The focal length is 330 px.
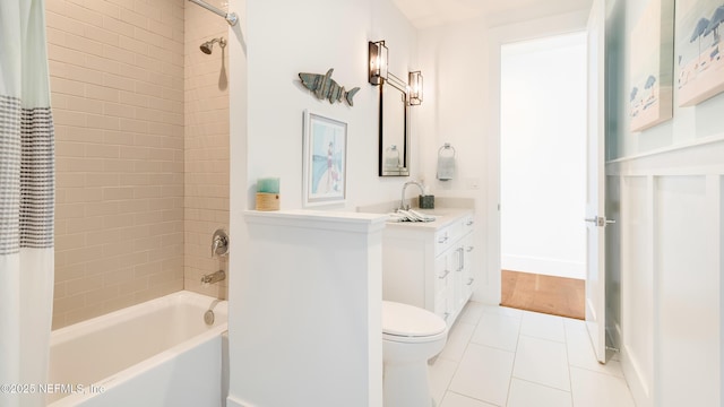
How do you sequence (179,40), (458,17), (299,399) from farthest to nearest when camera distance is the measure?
(458,17) → (179,40) → (299,399)

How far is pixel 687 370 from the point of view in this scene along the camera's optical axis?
3.75 ft

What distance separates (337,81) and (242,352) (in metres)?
1.61

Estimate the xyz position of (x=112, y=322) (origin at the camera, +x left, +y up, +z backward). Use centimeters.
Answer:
(137, -66, -184)

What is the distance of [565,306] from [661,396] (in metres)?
1.91

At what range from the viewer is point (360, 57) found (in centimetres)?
238

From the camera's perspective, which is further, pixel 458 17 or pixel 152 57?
pixel 458 17

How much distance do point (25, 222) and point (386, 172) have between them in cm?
213

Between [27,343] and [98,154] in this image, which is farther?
[98,154]

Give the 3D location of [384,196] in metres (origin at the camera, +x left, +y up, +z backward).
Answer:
(-0.18, 0.06, -2.74)

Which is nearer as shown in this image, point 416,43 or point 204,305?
point 204,305

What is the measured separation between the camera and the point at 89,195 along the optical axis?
1782 mm

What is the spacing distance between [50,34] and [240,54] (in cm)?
100

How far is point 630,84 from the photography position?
1829 millimetres

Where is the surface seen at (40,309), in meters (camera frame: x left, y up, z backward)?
(0.99, -0.33, -1.03)

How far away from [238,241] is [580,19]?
3253mm

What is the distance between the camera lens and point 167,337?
2.05 m

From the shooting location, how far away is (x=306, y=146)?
1773 mm

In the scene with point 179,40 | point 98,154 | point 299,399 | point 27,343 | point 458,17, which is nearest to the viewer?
point 27,343

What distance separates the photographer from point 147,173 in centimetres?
203

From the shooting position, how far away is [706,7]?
968 mm

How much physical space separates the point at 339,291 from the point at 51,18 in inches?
74.5

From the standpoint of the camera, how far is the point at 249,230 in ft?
4.77
